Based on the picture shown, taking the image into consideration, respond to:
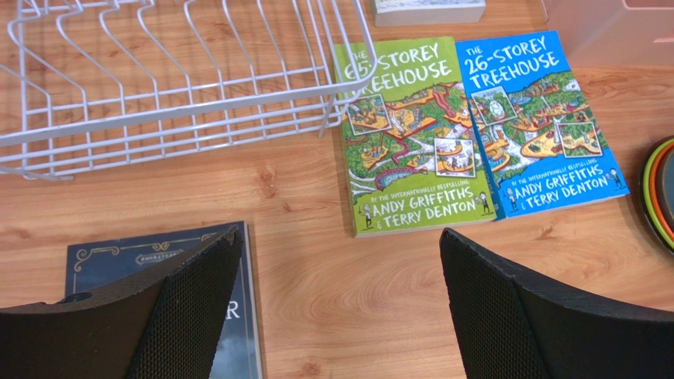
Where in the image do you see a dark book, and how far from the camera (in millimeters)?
(117, 265), 275 millimeters

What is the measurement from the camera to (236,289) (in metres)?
0.28

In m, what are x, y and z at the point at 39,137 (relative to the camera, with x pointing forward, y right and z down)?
(0.214, -0.191, -0.035)

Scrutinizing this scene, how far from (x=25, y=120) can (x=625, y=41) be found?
0.61 m

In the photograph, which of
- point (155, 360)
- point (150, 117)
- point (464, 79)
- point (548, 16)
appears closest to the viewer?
point (155, 360)

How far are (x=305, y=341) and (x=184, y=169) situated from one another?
0.19 meters

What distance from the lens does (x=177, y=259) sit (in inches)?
4.08

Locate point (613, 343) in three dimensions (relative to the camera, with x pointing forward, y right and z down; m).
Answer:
(0.054, 0.043, 0.024)

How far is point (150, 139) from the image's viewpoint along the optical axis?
32.5cm

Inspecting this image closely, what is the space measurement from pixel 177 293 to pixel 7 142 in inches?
8.56

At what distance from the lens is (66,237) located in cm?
29.3

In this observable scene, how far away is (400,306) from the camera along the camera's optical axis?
309 millimetres

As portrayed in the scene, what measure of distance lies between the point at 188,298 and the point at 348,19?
1.230 ft

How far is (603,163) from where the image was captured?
339 mm

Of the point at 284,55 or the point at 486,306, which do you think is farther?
the point at 284,55

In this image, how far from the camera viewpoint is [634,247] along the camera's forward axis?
0.35 meters

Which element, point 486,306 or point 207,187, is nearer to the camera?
point 486,306

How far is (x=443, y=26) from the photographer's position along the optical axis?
0.40m
